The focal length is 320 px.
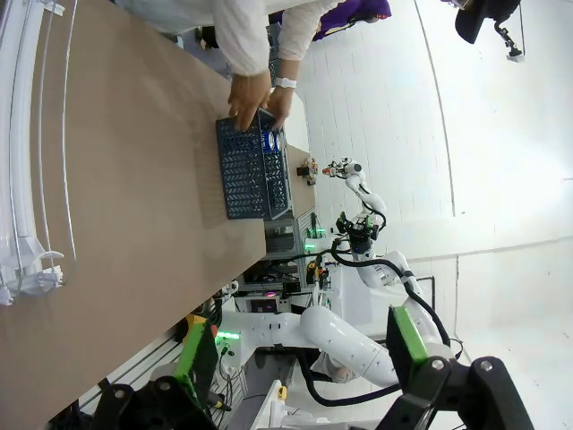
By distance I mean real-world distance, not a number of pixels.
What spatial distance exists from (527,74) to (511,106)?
619 millimetres

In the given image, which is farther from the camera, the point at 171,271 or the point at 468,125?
the point at 468,125

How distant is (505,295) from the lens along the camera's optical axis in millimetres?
3998

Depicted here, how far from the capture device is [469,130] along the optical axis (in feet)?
12.30

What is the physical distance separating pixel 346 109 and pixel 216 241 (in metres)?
3.77

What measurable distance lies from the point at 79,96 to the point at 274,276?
9.170 ft

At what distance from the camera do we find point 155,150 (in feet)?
1.84

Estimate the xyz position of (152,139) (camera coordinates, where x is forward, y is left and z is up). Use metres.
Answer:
(0.548, 0.261, 0.172)

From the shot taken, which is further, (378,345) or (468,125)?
(468,125)

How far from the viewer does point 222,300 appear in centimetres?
106.1

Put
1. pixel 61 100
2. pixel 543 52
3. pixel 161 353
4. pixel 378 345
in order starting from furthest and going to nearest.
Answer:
1. pixel 543 52
2. pixel 378 345
3. pixel 161 353
4. pixel 61 100

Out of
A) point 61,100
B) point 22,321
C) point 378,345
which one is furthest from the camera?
point 378,345

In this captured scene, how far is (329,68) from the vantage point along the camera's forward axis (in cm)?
400.2

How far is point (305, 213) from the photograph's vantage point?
9.926ft

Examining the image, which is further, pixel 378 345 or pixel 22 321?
pixel 378 345

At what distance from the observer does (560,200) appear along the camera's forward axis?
3.54m

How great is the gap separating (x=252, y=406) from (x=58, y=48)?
131.5cm

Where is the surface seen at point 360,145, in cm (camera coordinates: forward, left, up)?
(412.2, -89.2, 114.2)

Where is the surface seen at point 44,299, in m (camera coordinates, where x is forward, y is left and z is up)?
(0.300, 0.297, -0.081)

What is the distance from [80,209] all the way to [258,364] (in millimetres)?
3481

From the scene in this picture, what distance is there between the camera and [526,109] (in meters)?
3.47

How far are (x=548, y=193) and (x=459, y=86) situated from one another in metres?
1.98

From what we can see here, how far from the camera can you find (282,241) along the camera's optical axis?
9.777ft
